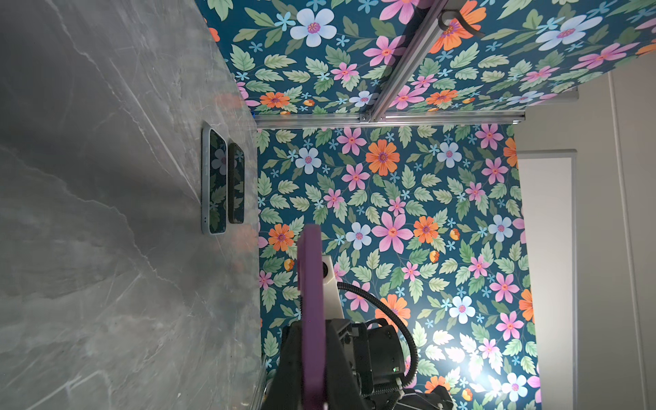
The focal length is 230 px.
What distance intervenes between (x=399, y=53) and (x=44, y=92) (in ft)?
1.82

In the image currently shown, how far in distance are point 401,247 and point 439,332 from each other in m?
0.30

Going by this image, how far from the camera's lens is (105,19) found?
6.90 inches

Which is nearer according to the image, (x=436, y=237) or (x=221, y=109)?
(x=221, y=109)

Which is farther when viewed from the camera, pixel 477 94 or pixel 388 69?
pixel 477 94

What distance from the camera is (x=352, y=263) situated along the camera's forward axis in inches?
30.42

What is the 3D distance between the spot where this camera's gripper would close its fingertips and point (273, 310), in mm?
738

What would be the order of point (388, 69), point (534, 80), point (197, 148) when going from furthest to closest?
point (534, 80), point (388, 69), point (197, 148)

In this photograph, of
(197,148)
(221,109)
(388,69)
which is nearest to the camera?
(197,148)

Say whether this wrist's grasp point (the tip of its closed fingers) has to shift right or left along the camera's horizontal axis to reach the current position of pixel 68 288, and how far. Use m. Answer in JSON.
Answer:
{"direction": "left", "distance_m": 0.153}

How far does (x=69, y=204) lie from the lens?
0.14 metres

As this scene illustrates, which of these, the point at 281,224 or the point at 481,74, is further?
the point at 281,224

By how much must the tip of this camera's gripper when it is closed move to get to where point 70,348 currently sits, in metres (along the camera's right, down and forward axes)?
(-0.152, 0.032, 0.047)

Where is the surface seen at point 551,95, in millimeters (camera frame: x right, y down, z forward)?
(731, -322, 703)

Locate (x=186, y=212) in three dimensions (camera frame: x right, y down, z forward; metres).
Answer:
(-0.163, 0.005, 0.287)

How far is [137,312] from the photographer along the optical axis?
0.20 metres

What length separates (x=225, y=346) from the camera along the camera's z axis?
15.99 inches

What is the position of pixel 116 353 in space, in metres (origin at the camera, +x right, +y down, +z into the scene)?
(-0.153, 0.105, 0.175)

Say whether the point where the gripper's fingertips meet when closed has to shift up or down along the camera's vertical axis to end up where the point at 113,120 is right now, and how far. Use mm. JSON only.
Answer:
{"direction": "up", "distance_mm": 115}

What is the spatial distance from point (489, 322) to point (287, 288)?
70.1 cm

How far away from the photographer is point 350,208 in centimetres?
77.8

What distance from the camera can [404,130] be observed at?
31.46 inches

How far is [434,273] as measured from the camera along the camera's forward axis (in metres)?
0.78

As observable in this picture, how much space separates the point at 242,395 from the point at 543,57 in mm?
975

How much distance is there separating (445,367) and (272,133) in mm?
950

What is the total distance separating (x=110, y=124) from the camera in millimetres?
176

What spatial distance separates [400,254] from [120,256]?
75.2cm
